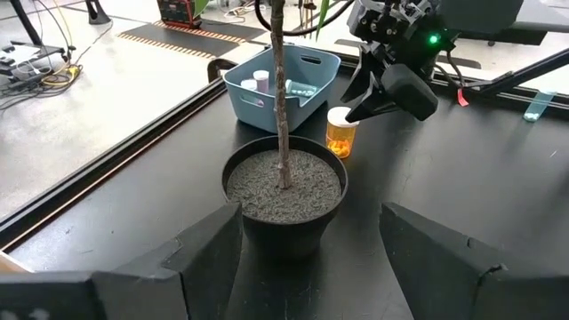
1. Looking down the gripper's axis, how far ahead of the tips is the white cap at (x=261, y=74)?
44.1 centimeters from the fingertips.
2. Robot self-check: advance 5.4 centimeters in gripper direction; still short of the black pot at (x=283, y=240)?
Yes.
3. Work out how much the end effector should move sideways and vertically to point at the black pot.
The offset is 1.4 centimeters left and 10.1 centimeters down.
